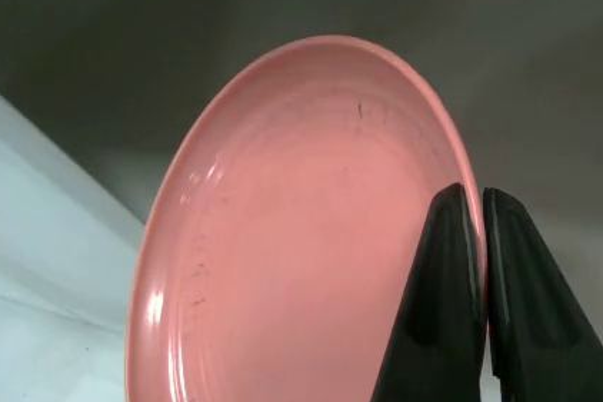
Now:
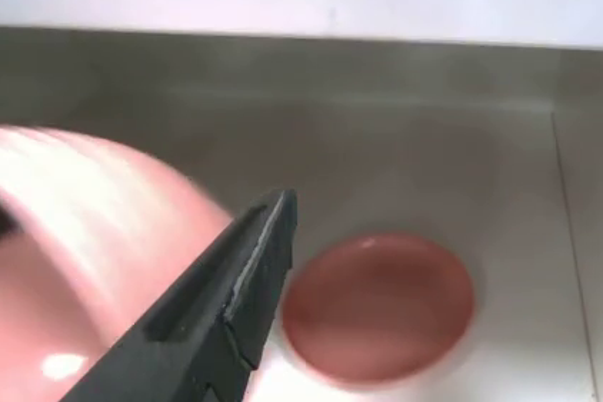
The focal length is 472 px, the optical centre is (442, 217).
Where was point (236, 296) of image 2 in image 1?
on the gripper
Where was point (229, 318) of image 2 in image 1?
on the gripper
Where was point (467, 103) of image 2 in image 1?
out of view
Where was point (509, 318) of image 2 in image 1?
out of view
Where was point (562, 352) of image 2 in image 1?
out of view
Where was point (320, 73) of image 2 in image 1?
out of view
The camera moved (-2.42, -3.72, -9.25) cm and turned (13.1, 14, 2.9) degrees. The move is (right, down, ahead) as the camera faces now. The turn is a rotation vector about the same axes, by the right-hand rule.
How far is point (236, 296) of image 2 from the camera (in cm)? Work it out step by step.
Same point in image 1: it moves with the camera, so can't triangulate
Depth ≈ 8.9 cm
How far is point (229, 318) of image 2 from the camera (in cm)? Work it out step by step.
Same point in image 1: it moves with the camera, so can't triangulate
Depth ≈ 8.5 cm
